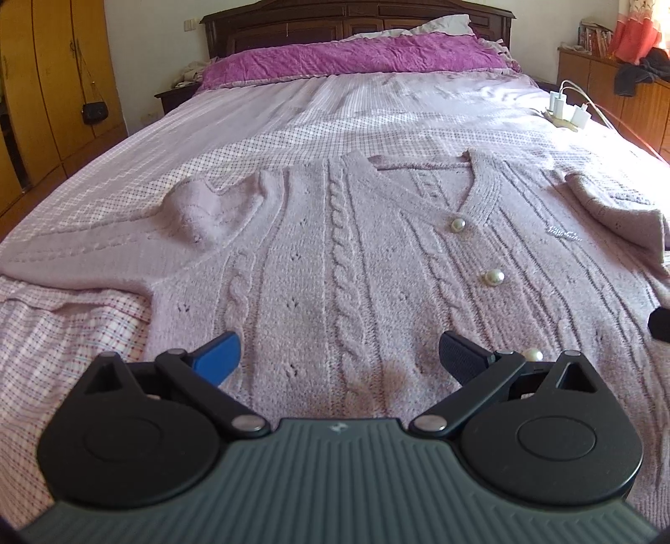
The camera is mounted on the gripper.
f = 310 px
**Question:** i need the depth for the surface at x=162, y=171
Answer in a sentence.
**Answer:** In this image, the depth of the surface at x=162, y=171 is roughly 43.7 cm.

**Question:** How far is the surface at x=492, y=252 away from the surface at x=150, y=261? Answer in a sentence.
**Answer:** The surface at x=492, y=252 and the surface at x=150, y=261 are 28.9 cm apart.

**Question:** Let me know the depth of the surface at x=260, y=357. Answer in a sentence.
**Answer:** The depth of the surface at x=260, y=357 is 16.8 cm.

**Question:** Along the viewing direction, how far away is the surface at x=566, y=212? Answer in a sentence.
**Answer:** The camera sees the surface at x=566, y=212 at a depth of 27.5 cm.

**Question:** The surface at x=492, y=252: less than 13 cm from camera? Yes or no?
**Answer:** no

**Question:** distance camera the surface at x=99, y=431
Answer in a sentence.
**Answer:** From where the picture was taken, the surface at x=99, y=431 is about 4.7 cm away.

